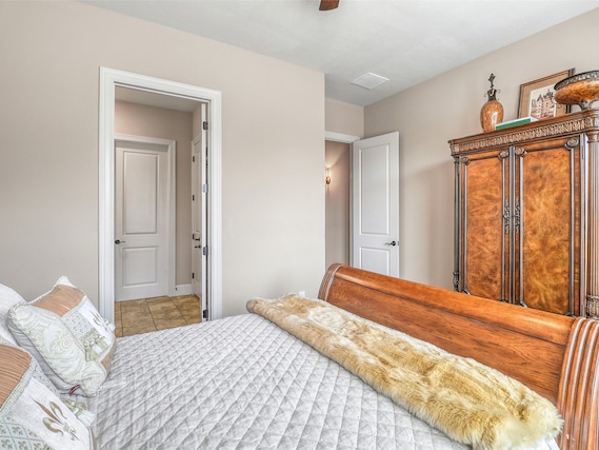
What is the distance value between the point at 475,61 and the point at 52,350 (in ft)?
12.8

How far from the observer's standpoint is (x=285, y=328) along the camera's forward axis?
5.51 ft

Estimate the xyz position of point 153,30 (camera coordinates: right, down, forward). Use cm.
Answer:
(-122, -163, 277)

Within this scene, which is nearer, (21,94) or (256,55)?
(21,94)

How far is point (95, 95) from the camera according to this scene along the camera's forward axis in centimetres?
256

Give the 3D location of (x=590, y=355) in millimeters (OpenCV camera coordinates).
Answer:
(908, 408, 983)

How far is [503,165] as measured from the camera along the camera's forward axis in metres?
2.40

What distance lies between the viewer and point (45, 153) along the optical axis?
242 centimetres

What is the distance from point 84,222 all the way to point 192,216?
2423mm

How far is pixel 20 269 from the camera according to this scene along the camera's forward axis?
2367 millimetres

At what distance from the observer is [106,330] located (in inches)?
57.6

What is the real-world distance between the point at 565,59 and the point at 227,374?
11.0ft

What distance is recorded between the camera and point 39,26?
7.90 feet

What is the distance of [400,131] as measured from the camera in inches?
159

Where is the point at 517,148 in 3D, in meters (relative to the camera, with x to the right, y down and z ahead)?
(1.58, -0.56, 2.30)

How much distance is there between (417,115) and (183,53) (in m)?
2.60

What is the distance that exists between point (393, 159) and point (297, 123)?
4.18 feet

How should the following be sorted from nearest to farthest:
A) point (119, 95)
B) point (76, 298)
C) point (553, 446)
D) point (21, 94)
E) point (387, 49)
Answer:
point (553, 446) < point (76, 298) < point (21, 94) < point (387, 49) < point (119, 95)

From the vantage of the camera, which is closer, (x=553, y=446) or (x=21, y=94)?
(x=553, y=446)

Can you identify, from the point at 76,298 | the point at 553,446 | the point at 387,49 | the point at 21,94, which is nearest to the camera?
the point at 553,446

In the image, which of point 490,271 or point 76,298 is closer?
point 76,298

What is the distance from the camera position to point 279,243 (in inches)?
134

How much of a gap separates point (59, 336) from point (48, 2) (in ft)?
8.52
